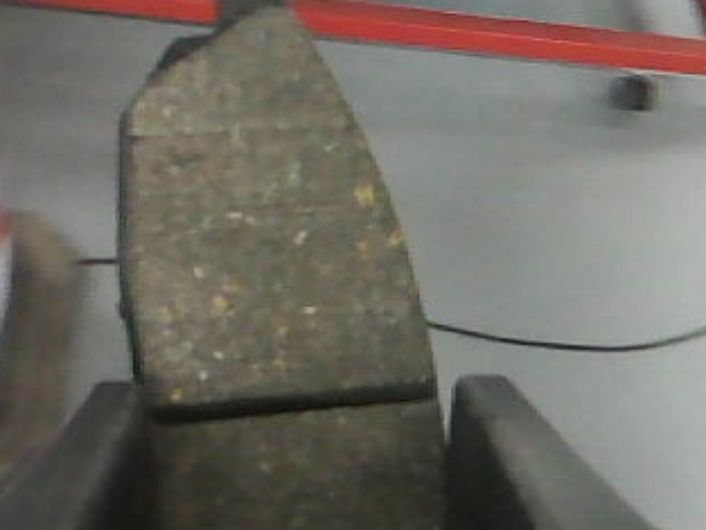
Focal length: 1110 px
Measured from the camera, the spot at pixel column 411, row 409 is 0.13 meters away.
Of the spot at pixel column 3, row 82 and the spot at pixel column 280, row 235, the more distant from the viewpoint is the spot at pixel column 3, row 82.
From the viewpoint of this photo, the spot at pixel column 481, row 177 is 1.75 meters away.
